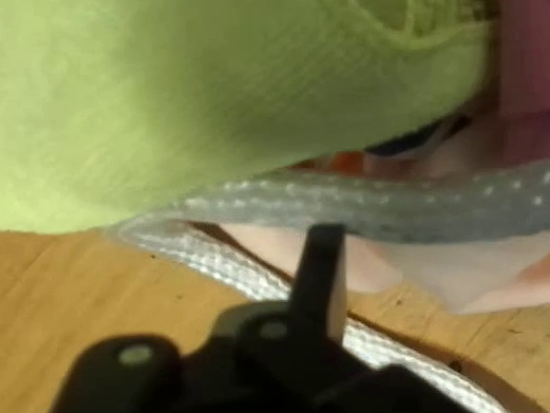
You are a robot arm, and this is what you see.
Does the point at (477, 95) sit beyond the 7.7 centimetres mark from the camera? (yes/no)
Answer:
Yes.
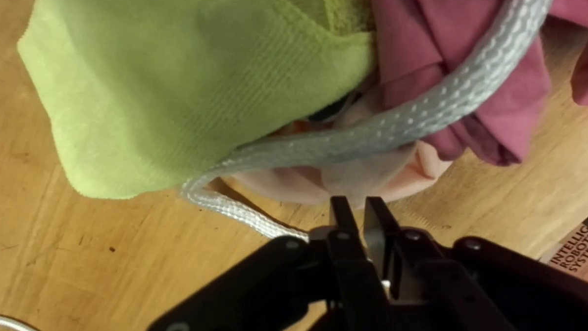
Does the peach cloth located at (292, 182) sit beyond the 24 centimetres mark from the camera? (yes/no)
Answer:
No.
